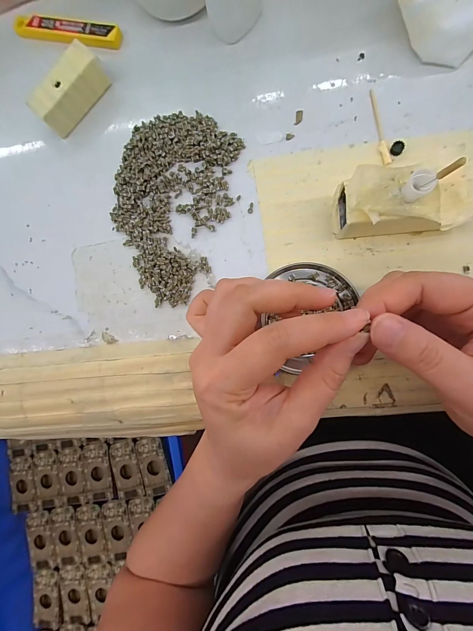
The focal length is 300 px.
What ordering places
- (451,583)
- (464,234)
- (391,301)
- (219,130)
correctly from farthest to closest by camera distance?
1. (219,130)
2. (464,234)
3. (451,583)
4. (391,301)

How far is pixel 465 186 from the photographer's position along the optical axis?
0.590 feet

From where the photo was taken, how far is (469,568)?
0.170m

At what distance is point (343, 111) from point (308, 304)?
0.175m

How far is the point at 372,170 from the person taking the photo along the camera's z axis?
184mm

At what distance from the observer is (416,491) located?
0.858 feet

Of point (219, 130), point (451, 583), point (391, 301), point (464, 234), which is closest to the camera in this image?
point (391, 301)

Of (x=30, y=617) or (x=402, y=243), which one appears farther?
(x=30, y=617)

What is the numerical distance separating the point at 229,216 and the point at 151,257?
0.228ft

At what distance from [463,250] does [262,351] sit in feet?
0.587

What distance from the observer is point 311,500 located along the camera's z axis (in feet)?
0.884

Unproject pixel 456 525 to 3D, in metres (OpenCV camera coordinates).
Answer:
(0.148, 0.141, 0.200)

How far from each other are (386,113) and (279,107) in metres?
0.080

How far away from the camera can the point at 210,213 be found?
23.5 centimetres

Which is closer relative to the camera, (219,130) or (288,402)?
(288,402)

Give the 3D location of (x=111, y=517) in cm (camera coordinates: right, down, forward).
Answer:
(-21.9, 35.2, 51.8)

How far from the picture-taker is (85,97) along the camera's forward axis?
24.6 cm

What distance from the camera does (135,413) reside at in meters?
0.234

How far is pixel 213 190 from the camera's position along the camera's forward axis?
23.5 cm

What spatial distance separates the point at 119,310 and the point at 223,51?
23.1 cm

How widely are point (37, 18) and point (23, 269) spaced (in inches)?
8.71

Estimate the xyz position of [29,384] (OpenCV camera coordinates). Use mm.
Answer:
(-172, 57, 246)

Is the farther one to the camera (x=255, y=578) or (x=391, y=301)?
(x=255, y=578)
